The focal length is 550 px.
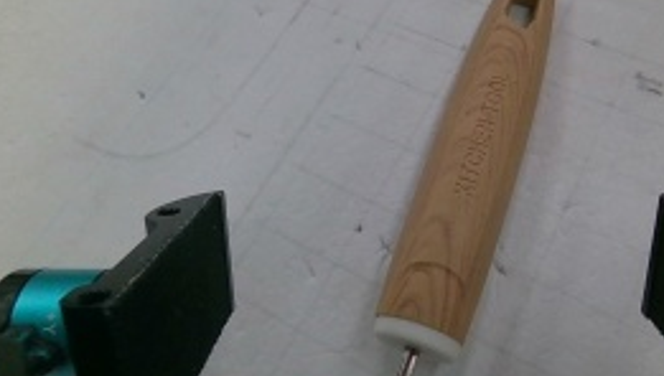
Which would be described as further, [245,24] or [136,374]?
[245,24]

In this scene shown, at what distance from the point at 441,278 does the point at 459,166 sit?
0.096 ft

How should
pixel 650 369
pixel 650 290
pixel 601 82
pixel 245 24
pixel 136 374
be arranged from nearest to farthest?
pixel 136 374 < pixel 650 290 < pixel 650 369 < pixel 601 82 < pixel 245 24

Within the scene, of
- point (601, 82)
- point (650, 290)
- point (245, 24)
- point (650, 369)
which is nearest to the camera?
point (650, 290)

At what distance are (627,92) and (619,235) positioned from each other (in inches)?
1.80

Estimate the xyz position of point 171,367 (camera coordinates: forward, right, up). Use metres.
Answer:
(0.080, -0.023, -0.026)

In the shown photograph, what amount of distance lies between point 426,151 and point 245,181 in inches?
2.09

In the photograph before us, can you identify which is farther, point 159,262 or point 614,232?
point 614,232

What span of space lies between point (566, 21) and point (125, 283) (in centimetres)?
15.5

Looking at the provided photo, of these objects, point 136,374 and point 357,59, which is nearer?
point 136,374

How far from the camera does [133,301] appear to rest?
0.071 m

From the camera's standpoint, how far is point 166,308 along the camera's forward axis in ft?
0.262

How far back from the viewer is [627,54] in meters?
0.161

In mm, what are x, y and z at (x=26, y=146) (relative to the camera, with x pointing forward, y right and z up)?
(182, -95, 13)

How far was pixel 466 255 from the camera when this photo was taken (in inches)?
4.89

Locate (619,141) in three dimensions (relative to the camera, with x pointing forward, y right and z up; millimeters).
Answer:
(150, 82, 13)

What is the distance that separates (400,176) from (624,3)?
0.094 meters

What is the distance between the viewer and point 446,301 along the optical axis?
4.71 inches

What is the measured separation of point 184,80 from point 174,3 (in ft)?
0.111

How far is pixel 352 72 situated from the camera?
6.86 inches

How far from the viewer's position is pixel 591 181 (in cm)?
14.6

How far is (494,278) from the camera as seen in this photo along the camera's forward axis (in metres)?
0.140

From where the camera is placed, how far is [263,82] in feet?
0.584
